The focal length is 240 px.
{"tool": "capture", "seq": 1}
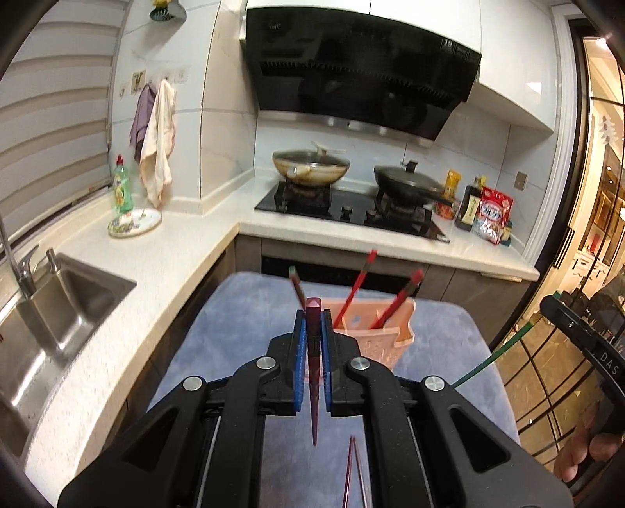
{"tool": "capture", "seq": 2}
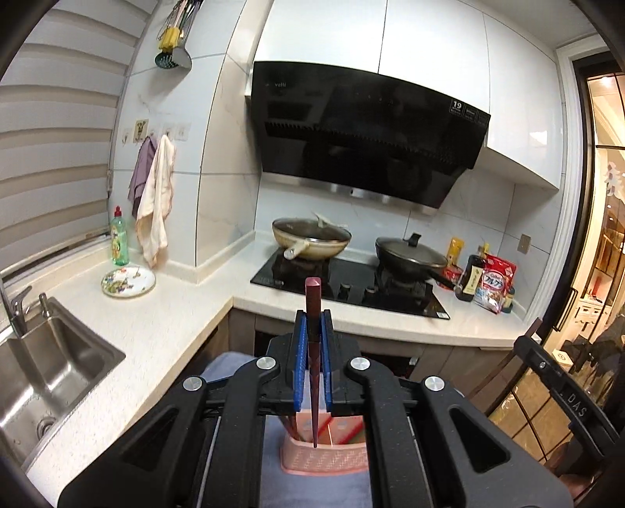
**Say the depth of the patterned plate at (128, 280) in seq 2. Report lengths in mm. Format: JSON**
{"answer_mm": 622}

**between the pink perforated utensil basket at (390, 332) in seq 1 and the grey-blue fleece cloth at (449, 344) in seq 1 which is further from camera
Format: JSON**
{"answer": "grey-blue fleece cloth"}

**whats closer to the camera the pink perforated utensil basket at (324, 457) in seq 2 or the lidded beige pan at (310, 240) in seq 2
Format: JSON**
{"answer": "pink perforated utensil basket"}

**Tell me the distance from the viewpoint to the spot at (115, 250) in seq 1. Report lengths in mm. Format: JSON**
{"answer_mm": 511}

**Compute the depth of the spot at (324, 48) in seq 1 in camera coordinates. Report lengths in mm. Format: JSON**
{"answer_mm": 643}

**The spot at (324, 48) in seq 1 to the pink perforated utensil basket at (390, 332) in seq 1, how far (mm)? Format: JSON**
{"answer_mm": 927}

